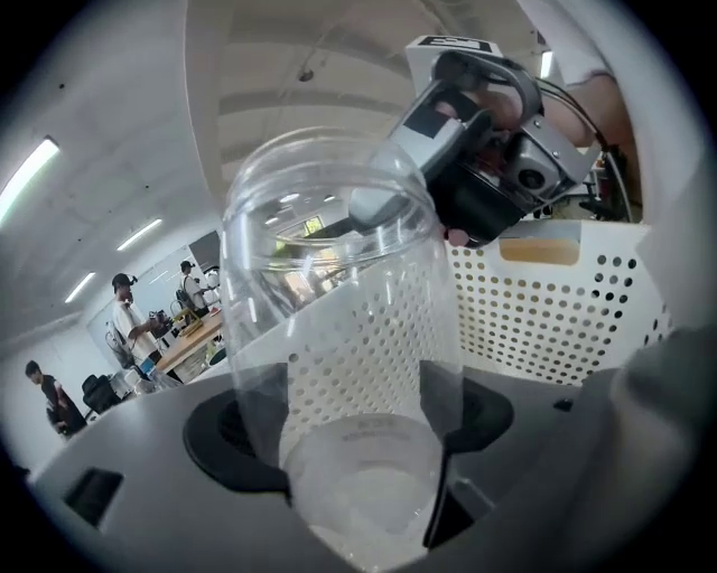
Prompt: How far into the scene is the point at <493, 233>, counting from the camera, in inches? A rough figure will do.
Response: Approx. 4 in.

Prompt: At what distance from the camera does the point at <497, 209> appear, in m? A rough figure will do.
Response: Approx. 0.09 m.

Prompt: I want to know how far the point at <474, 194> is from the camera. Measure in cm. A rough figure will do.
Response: Approx. 8 cm.

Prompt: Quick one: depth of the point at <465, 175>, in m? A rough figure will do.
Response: Approx. 0.08 m.

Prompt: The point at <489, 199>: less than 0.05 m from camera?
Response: No.

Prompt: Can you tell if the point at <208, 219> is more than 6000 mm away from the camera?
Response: No.

